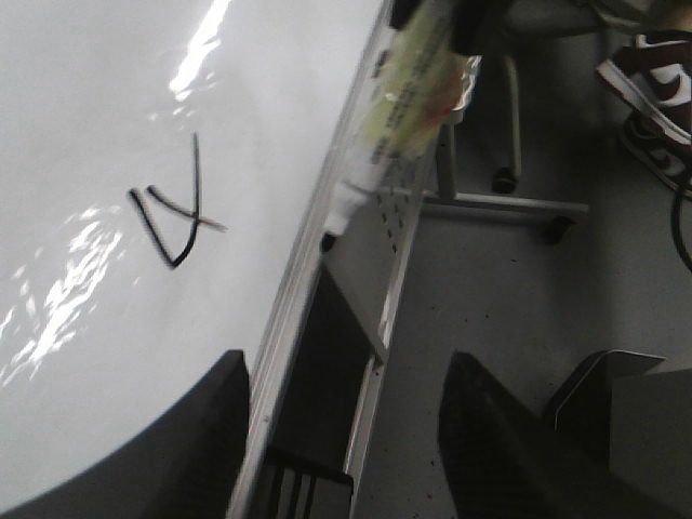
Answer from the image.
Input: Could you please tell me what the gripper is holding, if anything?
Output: The gripper appears to be holding a white marker with a black tip and a yellowish label.
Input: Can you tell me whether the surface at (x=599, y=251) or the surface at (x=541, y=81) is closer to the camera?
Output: the surface at (x=599, y=251)
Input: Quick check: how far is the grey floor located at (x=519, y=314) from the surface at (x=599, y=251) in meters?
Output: 0.22 m
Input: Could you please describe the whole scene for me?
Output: A glossy white board with a few black strokes drawn on it fills the left side, and a blurry marker is near its edge. To the right is a grey floor with a metal stand frame on casters, and footwear is visible at the right side. Dark, out-of-focus gripper fingers reach in from the bottom of the view.
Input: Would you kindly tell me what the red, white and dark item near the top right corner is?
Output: A sneaker.
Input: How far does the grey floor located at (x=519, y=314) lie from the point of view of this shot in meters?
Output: 1.11 m
